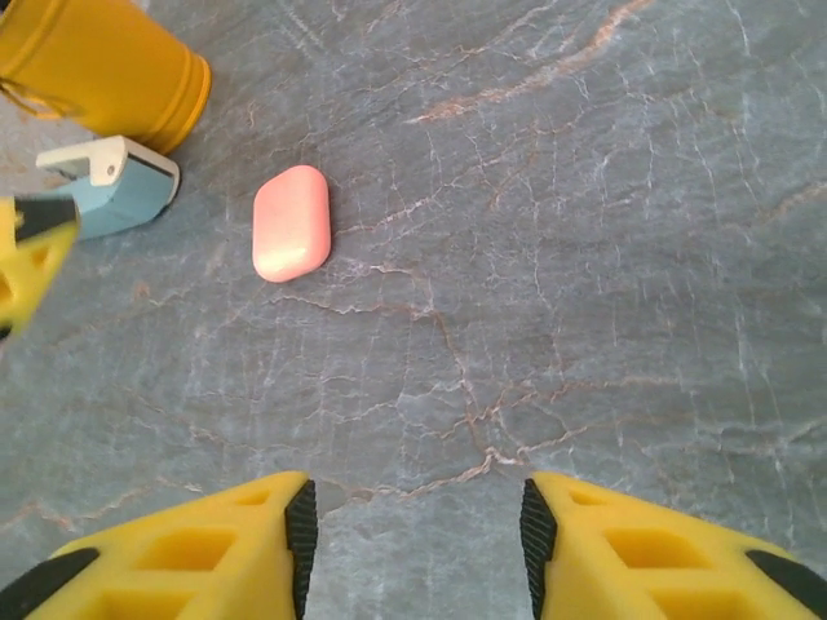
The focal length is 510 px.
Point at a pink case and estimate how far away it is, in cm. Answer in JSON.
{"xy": [291, 224], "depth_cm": 25.2}
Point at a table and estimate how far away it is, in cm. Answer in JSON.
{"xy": [582, 257], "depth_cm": 18.9}
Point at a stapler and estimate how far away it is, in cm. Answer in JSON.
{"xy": [109, 182], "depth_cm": 32.3}
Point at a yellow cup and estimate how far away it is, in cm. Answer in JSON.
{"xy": [104, 65], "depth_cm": 31.3}
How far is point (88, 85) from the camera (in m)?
0.32
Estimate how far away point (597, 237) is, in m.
0.19
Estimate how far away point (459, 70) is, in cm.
24.8
